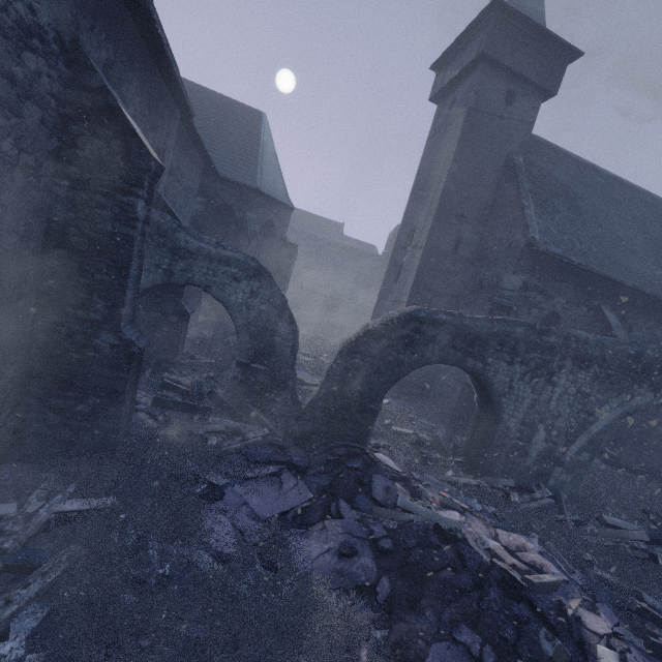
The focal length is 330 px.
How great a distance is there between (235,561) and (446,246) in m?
12.9

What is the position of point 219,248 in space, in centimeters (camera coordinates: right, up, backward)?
(-264, 195, -785)

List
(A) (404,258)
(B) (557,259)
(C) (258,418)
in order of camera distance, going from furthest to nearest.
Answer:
(A) (404,258), (B) (557,259), (C) (258,418)

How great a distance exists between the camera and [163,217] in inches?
300

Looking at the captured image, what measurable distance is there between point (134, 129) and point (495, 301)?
34.8 ft

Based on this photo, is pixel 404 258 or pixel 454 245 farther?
pixel 404 258

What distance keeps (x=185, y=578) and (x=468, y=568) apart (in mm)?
3798

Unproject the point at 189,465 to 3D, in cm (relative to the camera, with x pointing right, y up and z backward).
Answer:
(-249, -238, -585)

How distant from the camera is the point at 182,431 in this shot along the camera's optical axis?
6320 millimetres

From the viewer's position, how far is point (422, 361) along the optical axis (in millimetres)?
7551

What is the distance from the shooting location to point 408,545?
4.84 metres

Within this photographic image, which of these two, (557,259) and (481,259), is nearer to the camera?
(557,259)

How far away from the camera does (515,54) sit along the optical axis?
41.5 ft

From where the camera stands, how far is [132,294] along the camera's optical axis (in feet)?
17.3

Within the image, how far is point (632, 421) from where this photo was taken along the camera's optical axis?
14.5 metres

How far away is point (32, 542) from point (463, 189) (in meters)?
15.4

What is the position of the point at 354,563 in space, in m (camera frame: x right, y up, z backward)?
(0.32, -3.23, -4.61)

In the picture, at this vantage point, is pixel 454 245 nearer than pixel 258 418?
No

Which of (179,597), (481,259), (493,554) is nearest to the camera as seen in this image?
(179,597)

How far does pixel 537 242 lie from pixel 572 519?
8240mm

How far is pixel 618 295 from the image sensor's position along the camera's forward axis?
1302 cm

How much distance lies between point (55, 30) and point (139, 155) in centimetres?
142

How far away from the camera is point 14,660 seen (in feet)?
9.50
